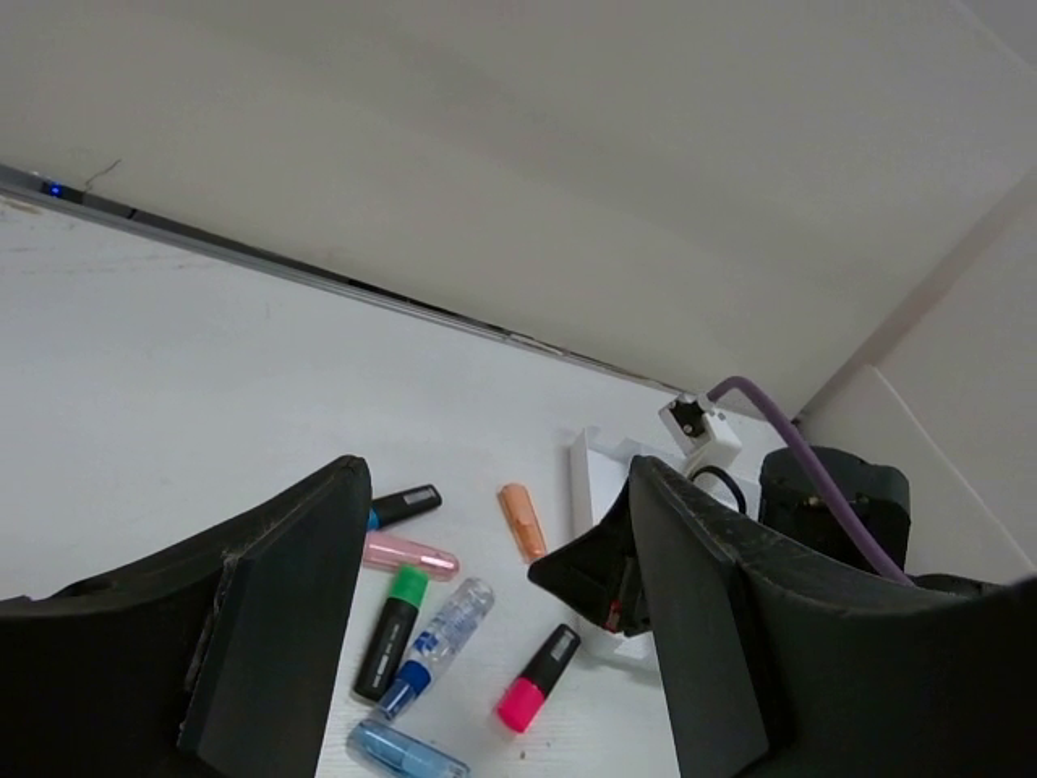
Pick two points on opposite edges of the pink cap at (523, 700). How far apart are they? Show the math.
Actual span ≈ 3.5 cm
Endpoints: (507, 725), (534, 684)
Span in pixels = √((534 - 507)² + (725 - 684)²) = 49 px
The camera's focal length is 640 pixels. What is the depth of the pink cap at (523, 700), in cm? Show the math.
Distance from the camera = focal length × actual span / span in pixels = 640 × 3.5 / 49 = 45.7 cm
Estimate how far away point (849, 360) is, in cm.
102.1
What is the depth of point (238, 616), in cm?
8.2
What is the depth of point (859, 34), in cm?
66.6
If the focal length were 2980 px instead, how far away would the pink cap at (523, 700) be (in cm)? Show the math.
Distance from the camera = focal length × actual span / span in pixels = 2980 × 3.5 / 49 = 212.9 cm
